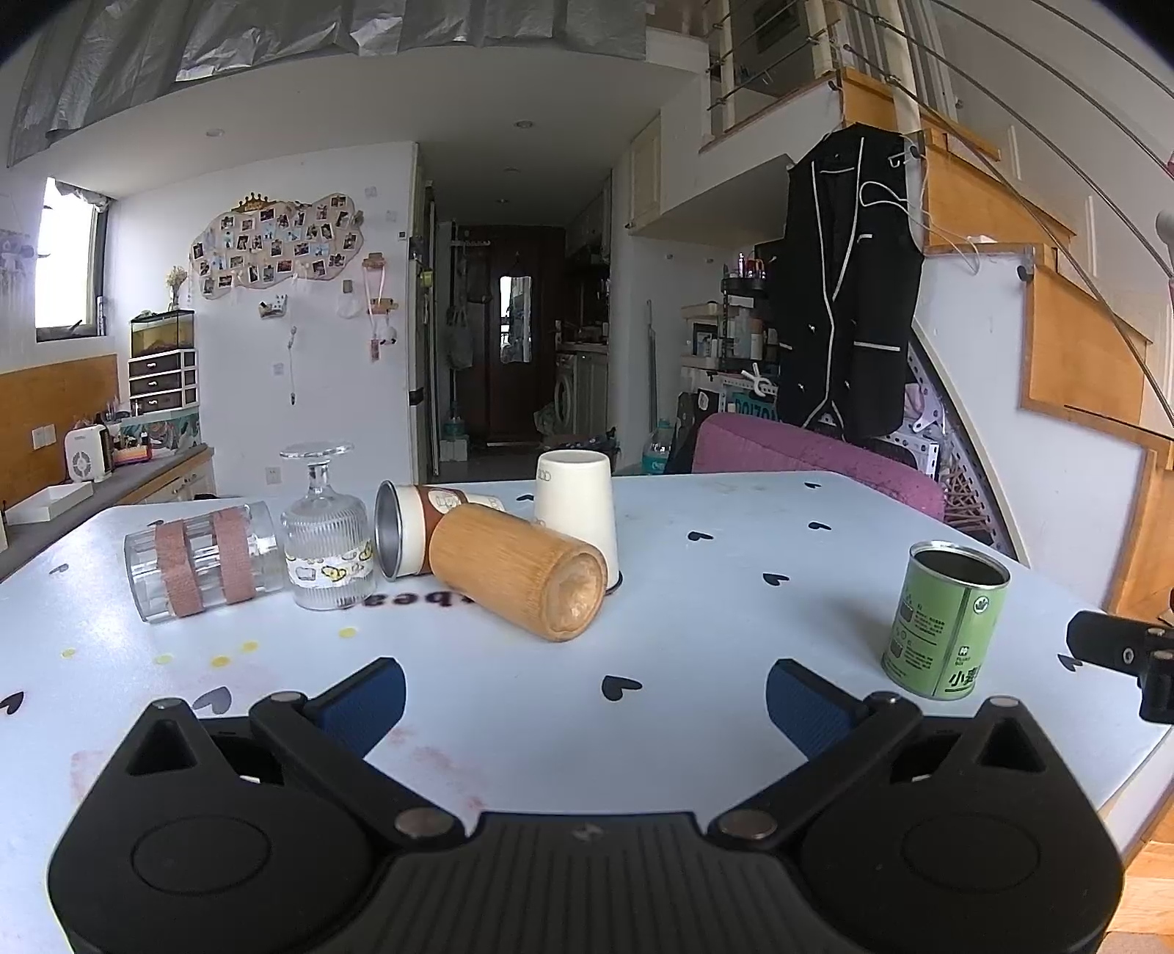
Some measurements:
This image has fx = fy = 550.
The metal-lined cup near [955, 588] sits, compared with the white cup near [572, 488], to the right in the photo.
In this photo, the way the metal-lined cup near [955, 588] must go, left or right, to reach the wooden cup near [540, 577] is left.
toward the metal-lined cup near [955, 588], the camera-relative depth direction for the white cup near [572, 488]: closer
